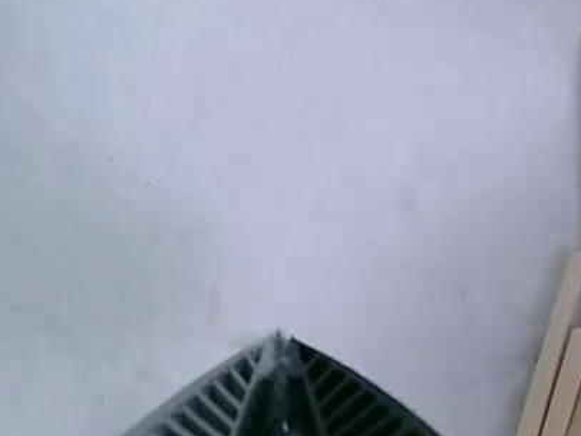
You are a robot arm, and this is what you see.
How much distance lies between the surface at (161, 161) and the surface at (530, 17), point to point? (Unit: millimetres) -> around 112 millimetres
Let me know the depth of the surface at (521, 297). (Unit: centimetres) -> around 17.3 centimetres
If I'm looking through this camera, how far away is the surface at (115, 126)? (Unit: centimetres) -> around 19.1 centimetres
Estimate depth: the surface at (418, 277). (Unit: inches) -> around 7.0 inches
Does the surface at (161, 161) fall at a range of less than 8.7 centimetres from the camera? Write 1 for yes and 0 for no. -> 0
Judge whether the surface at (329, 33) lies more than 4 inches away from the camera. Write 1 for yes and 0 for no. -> 1
